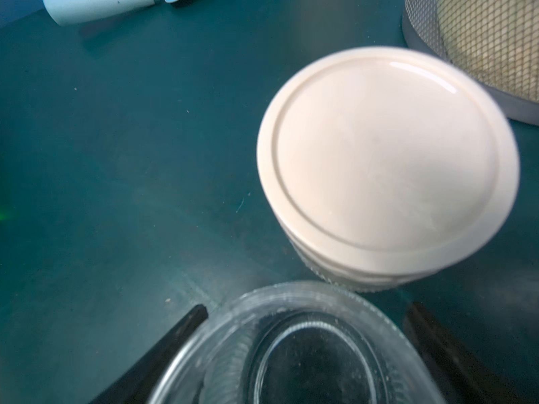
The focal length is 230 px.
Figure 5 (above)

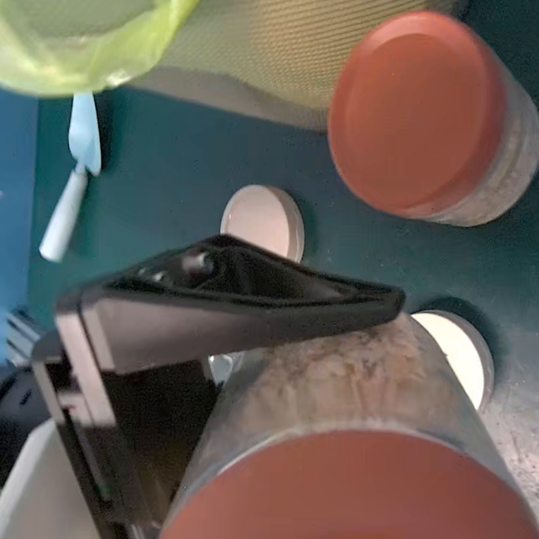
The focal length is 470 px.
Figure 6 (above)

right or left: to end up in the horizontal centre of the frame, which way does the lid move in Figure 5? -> left
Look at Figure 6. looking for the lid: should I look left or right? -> right
